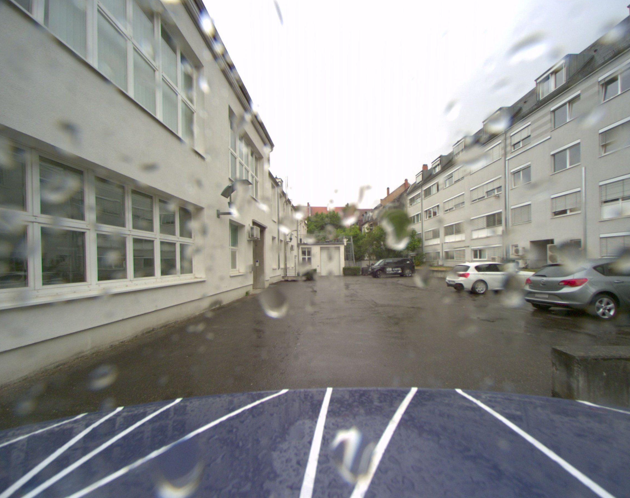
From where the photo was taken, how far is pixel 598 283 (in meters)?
5.58

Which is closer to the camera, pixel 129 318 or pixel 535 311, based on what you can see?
pixel 129 318

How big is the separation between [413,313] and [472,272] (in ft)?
16.1

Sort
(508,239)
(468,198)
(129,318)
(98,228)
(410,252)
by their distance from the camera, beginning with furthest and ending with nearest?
1. (410,252)
2. (468,198)
3. (508,239)
4. (98,228)
5. (129,318)

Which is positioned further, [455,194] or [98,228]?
[455,194]

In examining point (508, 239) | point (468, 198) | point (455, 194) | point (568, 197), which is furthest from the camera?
point (455, 194)

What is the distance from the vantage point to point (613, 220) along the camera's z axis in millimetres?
13159

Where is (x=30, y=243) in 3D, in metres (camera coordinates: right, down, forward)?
(-3.92, -0.06, 3.74)

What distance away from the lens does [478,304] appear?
1051 centimetres

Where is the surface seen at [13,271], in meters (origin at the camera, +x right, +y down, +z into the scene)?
(-3.96, 0.31, 3.56)

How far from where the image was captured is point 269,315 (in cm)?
770

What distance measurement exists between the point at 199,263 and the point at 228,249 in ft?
6.12

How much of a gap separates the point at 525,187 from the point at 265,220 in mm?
20128

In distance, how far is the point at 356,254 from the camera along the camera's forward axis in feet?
135

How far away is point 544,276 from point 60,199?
38.5 ft

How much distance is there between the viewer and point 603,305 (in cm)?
544

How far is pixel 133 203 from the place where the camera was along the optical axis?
5.96m

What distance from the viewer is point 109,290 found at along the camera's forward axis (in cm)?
493

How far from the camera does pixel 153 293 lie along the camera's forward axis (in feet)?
18.2

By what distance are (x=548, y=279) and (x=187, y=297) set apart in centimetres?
962

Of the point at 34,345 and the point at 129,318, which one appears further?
the point at 129,318

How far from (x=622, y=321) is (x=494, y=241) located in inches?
734

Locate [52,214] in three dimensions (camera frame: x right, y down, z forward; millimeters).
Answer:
(-6916, -872, 7173)
